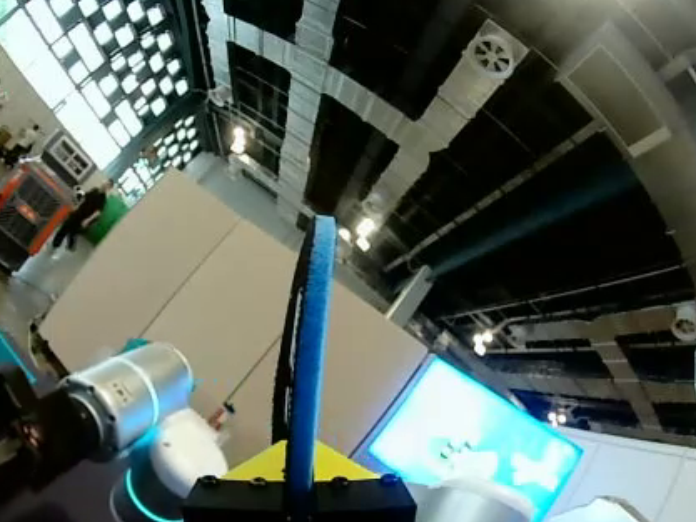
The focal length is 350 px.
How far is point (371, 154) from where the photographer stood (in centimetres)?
724.0

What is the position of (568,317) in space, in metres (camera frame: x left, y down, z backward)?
(-4.974, 1.073, -6.729)

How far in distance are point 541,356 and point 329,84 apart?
8.094m

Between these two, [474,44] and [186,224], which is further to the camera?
[474,44]

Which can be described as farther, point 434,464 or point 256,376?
point 256,376

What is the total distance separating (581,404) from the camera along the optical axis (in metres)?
7.551

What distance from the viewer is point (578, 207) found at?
4422mm

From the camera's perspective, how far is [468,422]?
5.327ft

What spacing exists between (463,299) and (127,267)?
8.134 meters

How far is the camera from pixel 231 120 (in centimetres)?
848.0

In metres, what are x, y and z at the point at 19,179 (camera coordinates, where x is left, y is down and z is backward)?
(2.958, -0.911, -2.138)

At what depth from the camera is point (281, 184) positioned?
9.156 m

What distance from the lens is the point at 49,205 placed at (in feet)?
8.123

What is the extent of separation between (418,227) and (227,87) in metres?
5.653

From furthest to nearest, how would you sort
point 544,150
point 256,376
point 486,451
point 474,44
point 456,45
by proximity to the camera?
point 544,150 > point 456,45 > point 474,44 > point 256,376 > point 486,451

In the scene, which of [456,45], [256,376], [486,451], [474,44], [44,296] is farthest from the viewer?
[456,45]

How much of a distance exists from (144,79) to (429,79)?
6.115 meters

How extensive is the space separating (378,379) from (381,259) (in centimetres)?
733.6

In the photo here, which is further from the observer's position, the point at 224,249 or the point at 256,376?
the point at 224,249

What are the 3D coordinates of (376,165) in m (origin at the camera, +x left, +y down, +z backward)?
(-0.635, -2.048, -7.404)

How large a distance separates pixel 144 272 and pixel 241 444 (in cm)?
134.5

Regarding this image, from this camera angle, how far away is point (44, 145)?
2376 millimetres

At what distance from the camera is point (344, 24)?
198.89 inches
